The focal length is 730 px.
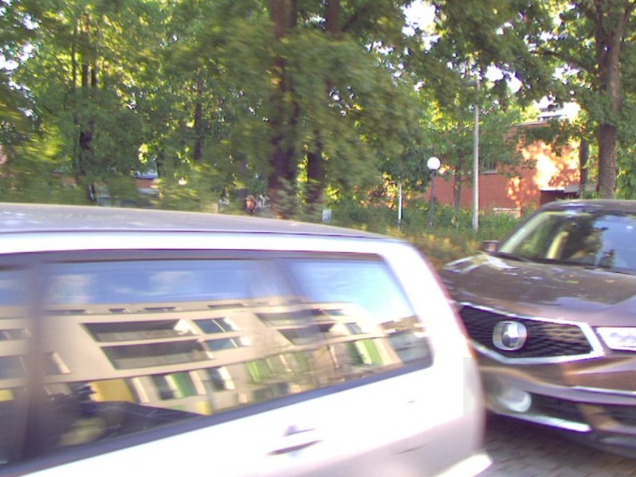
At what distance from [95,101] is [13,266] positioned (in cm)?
2099

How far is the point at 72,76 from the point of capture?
2225 cm

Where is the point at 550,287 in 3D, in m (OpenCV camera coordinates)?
(1.40, 0.29, 4.67)

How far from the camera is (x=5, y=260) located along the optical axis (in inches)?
63.8

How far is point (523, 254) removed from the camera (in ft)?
19.2

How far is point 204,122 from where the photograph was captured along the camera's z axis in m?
25.5

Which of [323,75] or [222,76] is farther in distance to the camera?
[222,76]

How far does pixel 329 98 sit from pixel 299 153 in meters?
0.87

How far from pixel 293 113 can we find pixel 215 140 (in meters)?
1.08

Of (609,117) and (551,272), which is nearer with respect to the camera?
(551,272)

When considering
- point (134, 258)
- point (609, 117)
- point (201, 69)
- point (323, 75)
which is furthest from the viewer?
point (609, 117)

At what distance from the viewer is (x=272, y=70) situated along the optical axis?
852 centimetres

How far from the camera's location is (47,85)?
2001 cm

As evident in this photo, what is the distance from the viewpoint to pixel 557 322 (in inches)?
179

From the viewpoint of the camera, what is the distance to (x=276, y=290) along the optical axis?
10.8ft

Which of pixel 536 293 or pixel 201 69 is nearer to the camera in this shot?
pixel 536 293

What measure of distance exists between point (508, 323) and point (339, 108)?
6.17 meters

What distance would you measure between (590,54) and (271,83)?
9954mm

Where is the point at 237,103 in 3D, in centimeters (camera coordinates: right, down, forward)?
(-158, -251, 1403)

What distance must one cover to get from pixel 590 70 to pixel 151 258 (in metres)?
15.7

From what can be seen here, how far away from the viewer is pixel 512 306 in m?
4.66

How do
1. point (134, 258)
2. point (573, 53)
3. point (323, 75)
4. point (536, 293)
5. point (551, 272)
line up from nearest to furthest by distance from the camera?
point (134, 258)
point (536, 293)
point (551, 272)
point (323, 75)
point (573, 53)

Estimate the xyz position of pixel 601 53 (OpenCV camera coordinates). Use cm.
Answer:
(559, -357, 1524)
